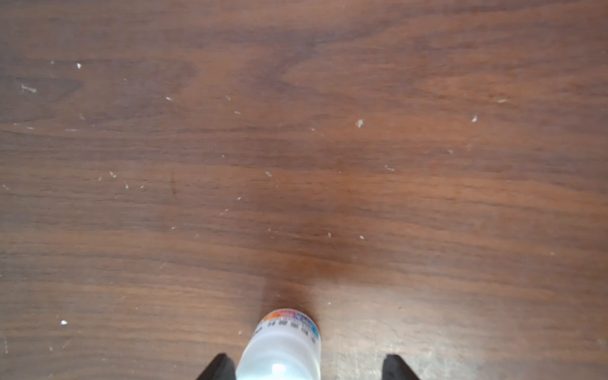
Q1. Ranking the spot at pixel (561,295) and the white paint can located at (279,365) by distance from the camera, which comes out farther? Answer in a sentence.
A1. In terms of distance to the camera, between the spot at pixel (561,295) and the white paint can located at (279,365) the larger belongs to the spot at pixel (561,295).

Q2. What is the distance between the camera and the spot at pixel (291,363)? Roughly is fine. Answer in a sentence.
A2. The spot at pixel (291,363) is at a depth of 0.10m.

Q3. camera to the spot at pixel (402,305) distance pls
Roughly is fine. Answer in a sentence.
A3. The camera sees the spot at pixel (402,305) at a depth of 0.12m.

Q4. How far is the spot at pixel (221,36) from where the picture was taken? Roughly is fine. Answer in a sentence.
A4. The distance from the camera to the spot at pixel (221,36) is 0.12m.

Q5. At what distance from the camera does the spot at pixel (516,146) appear? Roughly is fine. Answer in a sentence.
A5. The spot at pixel (516,146) is at a depth of 0.12m.

Q6. the depth at the spot at pixel (570,265)? Roughly is fine. Answer in a sentence.
A6. The range from the camera to the spot at pixel (570,265) is 0.12m.

Q7. Looking at this photo, what's the depth of the spot at pixel (232,39)? Roughly is fine. Answer in a sentence.
A7. Looking through the camera, the spot at pixel (232,39) is about 0.12m away.

